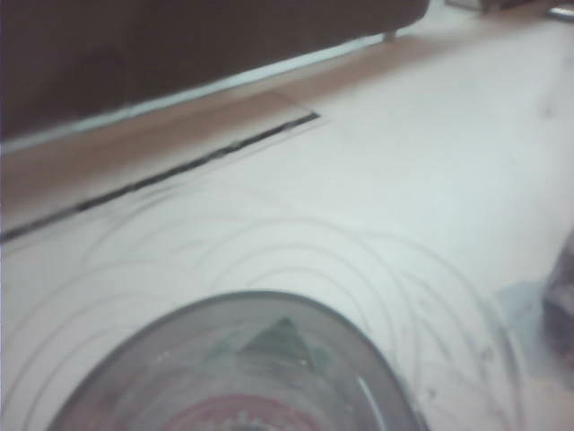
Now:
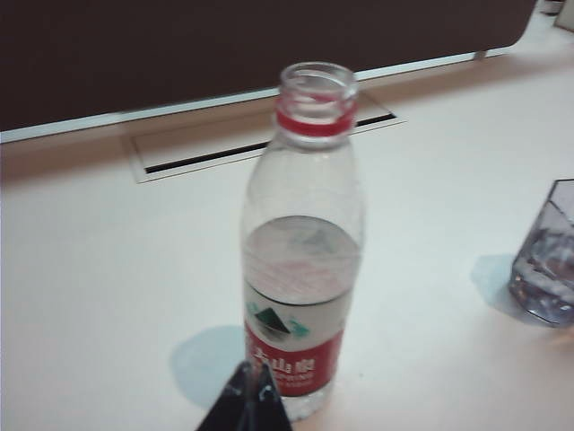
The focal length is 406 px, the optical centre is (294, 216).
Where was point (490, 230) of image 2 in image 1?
[486, 248]
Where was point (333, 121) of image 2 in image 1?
moved
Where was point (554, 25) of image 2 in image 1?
[446, 3]
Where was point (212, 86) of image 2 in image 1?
[61, 105]
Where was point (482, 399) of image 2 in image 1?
out of view
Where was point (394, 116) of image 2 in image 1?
[317, 115]
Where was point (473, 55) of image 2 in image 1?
[381, 36]
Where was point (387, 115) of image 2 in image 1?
[309, 115]
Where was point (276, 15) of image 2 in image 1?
out of view
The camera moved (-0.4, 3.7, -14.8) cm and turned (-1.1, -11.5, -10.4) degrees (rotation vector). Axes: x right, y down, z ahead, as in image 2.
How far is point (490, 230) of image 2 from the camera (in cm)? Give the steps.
In image 1: (486, 248)
Lens distortion: small
With the camera's turn undone = (486, 248) rotated by (1.1, 11.5, 10.4) degrees = (587, 290)
Parallax in x = 587 - 490 = 97 px
Pixels from centre = 587 - 294 = 293 px
Depth = (focal length * move right - pixels from centre * move ahead) / parallax = (406 * (-0.4) - 293 * (-14.8)) / 97 = (-162.4 - (-4336.4)) / 97 = 4174 / 97 = 43.0 cm
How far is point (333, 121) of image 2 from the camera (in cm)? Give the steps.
In image 1: it moved, so can't triangulate
Depth ~ 15.4 cm
